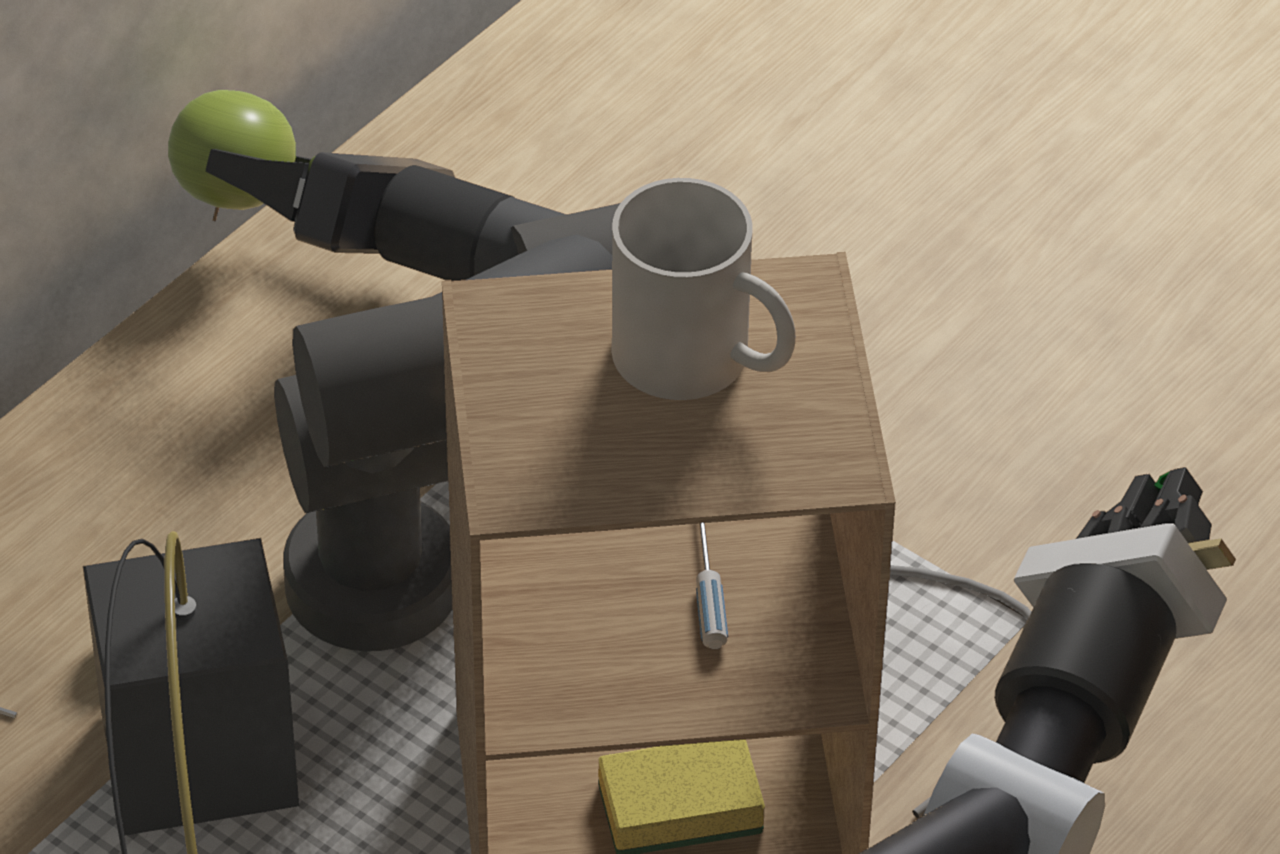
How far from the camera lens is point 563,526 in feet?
7.628

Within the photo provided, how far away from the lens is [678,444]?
236.5cm

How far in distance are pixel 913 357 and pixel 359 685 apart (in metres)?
0.454

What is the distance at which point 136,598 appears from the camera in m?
2.598

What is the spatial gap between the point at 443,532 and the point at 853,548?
1.241ft

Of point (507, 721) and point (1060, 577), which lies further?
point (507, 721)

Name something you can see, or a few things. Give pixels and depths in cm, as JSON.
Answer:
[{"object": "sponge", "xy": [680, 796], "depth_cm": 264.1}, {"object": "mug", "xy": [688, 291], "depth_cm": 232.6}]

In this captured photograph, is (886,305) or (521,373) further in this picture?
(886,305)

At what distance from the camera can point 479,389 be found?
239.1 centimetres

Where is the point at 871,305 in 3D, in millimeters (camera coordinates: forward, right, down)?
(2964, 155, -81)

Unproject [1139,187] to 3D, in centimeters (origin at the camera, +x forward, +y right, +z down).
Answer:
(304.3, 34.3, -16.5)

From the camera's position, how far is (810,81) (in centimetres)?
311.2

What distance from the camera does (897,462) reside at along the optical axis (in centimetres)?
286.8

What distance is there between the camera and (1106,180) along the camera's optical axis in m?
3.047

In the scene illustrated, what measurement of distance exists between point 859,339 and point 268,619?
41.0 cm

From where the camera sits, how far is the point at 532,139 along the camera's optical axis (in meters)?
3.069

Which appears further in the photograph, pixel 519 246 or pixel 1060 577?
pixel 519 246

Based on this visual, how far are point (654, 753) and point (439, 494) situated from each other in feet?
0.902
